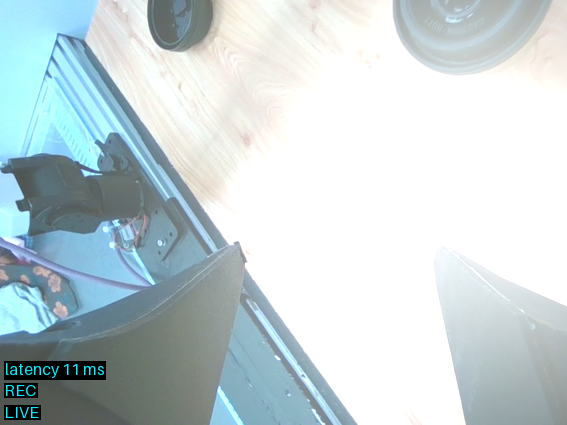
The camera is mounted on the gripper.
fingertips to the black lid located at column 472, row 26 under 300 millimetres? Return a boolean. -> True
